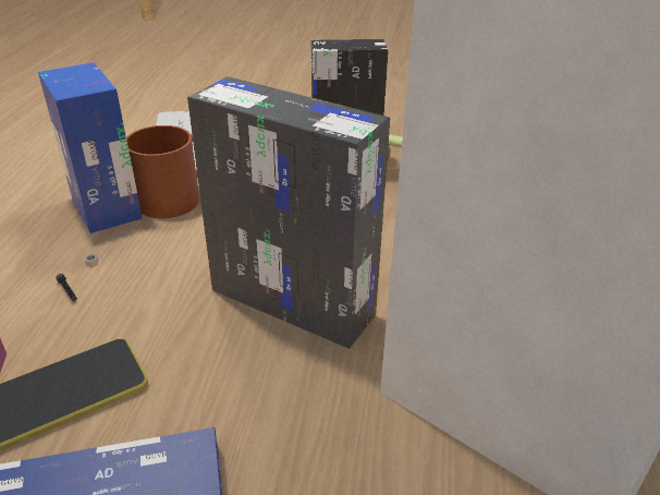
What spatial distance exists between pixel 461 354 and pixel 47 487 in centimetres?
31.9

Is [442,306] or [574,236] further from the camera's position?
[442,306]

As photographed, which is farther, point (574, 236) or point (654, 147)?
point (574, 236)

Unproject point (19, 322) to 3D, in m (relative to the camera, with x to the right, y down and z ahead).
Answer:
(-0.311, 0.075, 0.633)

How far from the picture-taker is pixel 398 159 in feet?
2.998

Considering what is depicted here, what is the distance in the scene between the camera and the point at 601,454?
43.2cm

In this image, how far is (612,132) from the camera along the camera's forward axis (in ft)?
1.070

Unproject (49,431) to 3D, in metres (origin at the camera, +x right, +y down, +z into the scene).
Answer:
(-0.234, 0.153, 0.528)

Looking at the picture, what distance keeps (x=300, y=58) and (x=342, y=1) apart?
41.3 cm

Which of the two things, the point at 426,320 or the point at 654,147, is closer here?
the point at 654,147

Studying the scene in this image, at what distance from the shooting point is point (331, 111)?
1.715 feet

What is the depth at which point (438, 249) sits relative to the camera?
0.441 m

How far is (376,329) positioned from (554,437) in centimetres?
21.8

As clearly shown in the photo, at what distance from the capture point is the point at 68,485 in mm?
461

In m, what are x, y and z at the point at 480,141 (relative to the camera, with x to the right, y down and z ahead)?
(0.091, -0.064, 0.379)

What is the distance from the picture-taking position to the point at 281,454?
20.19 inches

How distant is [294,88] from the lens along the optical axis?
1120mm

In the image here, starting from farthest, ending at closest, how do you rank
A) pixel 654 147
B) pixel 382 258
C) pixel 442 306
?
1. pixel 382 258
2. pixel 442 306
3. pixel 654 147

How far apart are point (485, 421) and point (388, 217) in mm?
349

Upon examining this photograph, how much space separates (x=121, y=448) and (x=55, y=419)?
81mm

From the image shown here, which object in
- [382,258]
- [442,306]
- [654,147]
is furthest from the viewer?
[382,258]

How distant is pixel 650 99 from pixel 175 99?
2.932 ft

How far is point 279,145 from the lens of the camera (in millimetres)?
519
